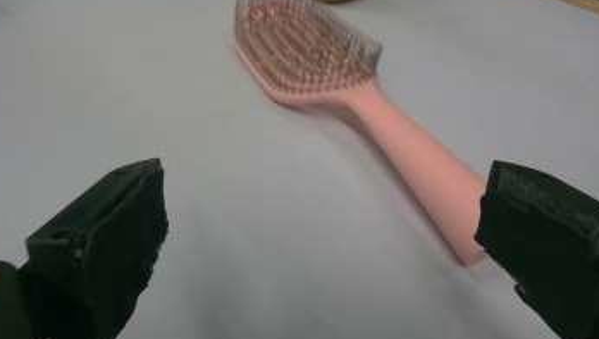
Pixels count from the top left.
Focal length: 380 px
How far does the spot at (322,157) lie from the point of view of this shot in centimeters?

19.7 cm

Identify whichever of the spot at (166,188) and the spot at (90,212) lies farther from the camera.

the spot at (166,188)

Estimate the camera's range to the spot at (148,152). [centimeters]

18.9 cm

